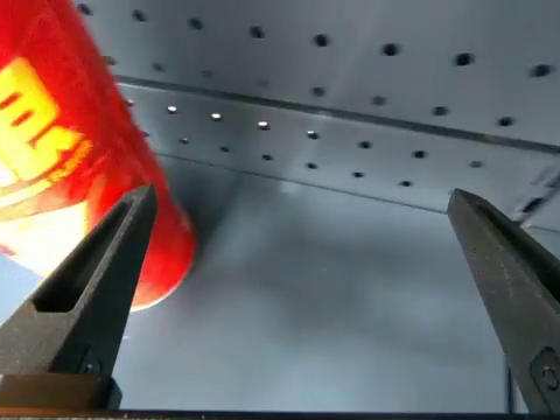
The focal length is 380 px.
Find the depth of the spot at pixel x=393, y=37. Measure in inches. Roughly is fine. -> 5 in.
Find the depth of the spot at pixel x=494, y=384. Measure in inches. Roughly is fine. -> 7 in.
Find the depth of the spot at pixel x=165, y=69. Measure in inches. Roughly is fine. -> 7 in.
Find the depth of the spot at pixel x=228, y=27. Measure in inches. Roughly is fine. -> 6 in.
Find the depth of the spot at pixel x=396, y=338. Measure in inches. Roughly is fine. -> 8 in.
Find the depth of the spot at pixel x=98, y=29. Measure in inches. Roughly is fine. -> 6 in.
